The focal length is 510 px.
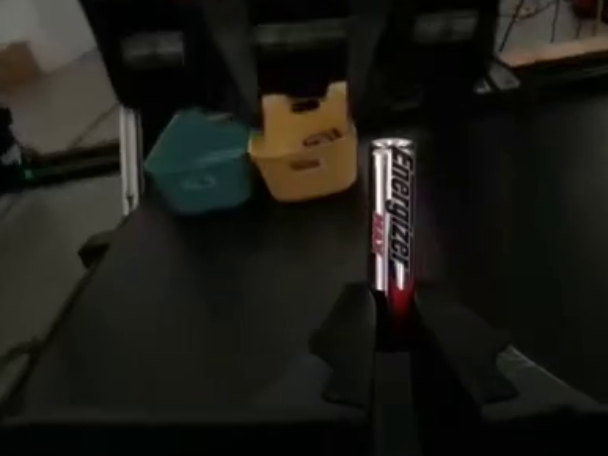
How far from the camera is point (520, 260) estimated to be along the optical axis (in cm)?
36.4

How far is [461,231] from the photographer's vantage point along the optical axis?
0.408 metres

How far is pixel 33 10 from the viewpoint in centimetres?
442.7

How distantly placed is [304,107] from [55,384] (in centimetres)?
37.8

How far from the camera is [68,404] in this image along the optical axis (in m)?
0.362

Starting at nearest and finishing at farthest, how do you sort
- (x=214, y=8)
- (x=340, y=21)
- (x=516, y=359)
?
(x=516, y=359) → (x=214, y=8) → (x=340, y=21)

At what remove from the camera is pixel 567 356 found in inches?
11.46

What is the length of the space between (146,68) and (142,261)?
0.281 meters

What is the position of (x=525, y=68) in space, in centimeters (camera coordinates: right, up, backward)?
(28.1, 20.2, -62.0)

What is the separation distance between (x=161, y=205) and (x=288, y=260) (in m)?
0.203

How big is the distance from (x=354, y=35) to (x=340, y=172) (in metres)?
0.300

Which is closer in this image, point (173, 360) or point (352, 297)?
point (352, 297)

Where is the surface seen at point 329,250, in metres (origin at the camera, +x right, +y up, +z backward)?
(0.022, -0.019, -0.431)

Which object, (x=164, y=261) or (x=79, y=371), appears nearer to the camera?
(x=79, y=371)

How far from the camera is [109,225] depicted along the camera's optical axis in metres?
0.569

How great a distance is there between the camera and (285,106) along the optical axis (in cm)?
59.2

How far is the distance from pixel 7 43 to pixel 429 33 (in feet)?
16.805

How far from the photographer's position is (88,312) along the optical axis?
445 millimetres

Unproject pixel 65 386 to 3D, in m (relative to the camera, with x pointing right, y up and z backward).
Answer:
(-0.169, -0.112, -0.377)

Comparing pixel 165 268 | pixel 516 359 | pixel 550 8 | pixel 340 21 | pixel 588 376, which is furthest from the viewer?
pixel 550 8

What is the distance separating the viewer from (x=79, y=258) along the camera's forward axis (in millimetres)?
523

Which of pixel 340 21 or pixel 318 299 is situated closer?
pixel 340 21

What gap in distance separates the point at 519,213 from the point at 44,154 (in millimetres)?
638
